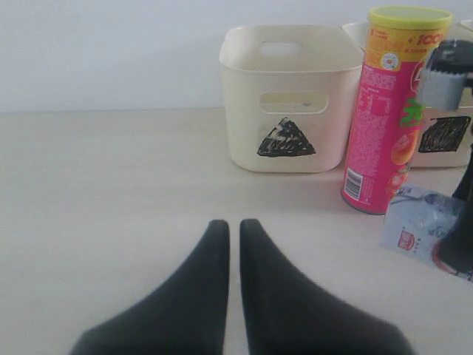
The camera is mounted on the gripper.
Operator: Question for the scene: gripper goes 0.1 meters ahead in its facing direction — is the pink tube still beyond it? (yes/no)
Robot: Yes
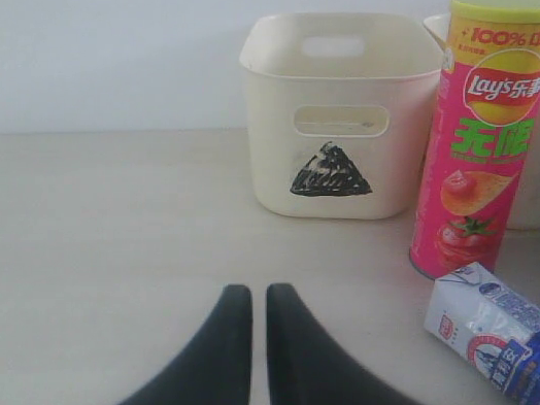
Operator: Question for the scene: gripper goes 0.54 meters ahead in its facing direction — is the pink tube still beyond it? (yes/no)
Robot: No
